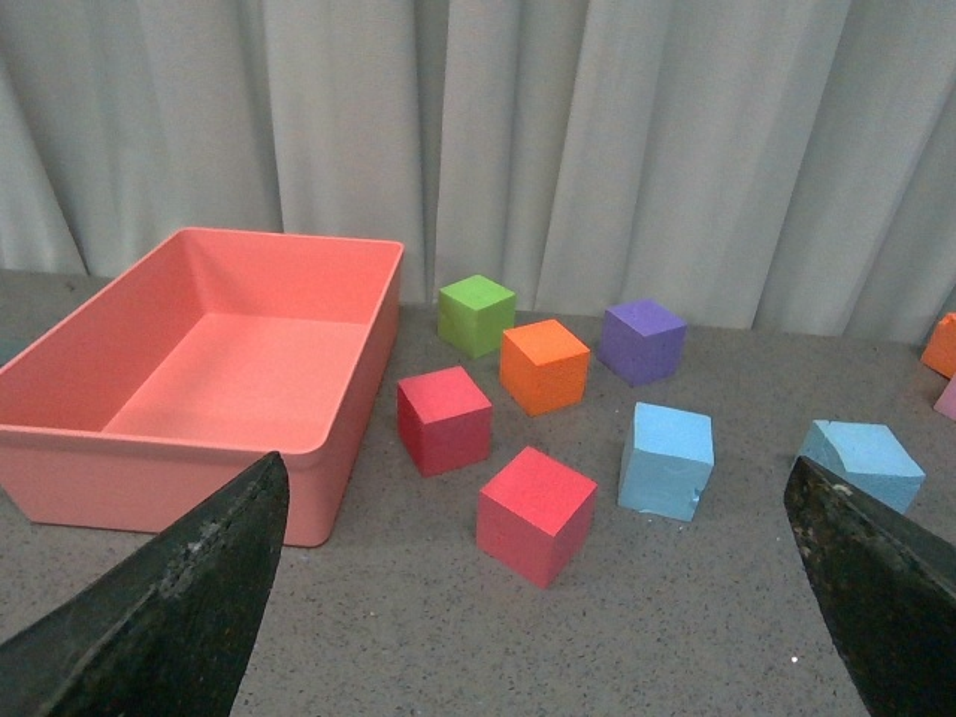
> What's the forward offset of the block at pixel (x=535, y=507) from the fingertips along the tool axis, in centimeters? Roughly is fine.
~22 cm
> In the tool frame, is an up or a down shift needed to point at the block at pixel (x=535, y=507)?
down
